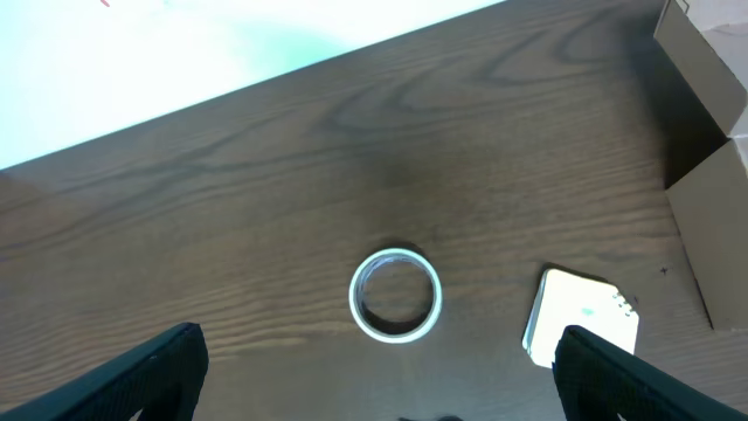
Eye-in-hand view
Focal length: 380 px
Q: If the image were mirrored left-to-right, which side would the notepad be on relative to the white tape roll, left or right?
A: left
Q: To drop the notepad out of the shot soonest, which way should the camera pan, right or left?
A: left
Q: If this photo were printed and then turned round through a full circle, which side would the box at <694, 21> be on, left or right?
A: right
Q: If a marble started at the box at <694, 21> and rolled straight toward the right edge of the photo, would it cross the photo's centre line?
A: no
